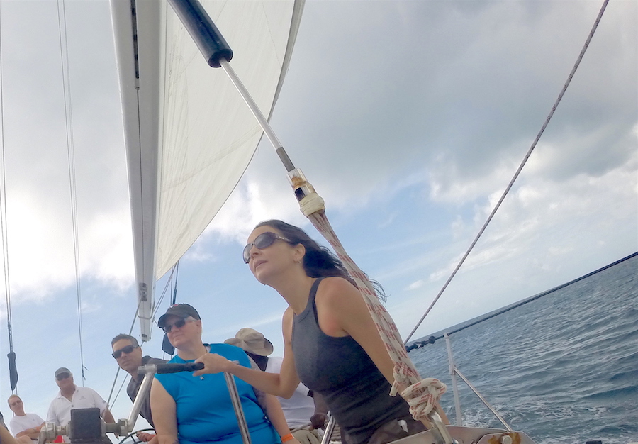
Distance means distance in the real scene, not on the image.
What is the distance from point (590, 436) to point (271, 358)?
4.01 metres

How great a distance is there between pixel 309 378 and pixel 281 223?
1.45 ft

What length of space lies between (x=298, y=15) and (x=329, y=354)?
1833mm

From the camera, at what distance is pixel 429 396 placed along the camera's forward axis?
775 mm

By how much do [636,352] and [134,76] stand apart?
8.96 m

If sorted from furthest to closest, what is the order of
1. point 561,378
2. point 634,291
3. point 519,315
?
1. point 519,315
2. point 634,291
3. point 561,378

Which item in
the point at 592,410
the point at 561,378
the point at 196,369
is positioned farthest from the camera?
the point at 561,378

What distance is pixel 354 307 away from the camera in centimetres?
109

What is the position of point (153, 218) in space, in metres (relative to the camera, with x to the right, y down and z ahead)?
(-1.09, -0.02, 3.25)

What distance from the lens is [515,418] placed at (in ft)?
21.4

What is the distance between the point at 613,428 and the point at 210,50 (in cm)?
585

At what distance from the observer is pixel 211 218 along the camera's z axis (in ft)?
13.4

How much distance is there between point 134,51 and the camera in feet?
6.53

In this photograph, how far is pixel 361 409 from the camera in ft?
3.71

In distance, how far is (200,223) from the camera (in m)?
3.93

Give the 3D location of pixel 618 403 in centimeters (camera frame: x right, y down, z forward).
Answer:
(370, 224, 609)

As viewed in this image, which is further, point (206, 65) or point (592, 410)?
point (592, 410)

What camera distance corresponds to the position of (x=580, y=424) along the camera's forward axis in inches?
225

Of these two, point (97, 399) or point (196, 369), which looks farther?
point (97, 399)

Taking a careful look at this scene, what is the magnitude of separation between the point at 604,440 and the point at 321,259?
485 centimetres

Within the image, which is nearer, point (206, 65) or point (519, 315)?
point (206, 65)

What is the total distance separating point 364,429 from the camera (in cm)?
114

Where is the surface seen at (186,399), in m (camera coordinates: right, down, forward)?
(-0.55, 0.73, 2.03)
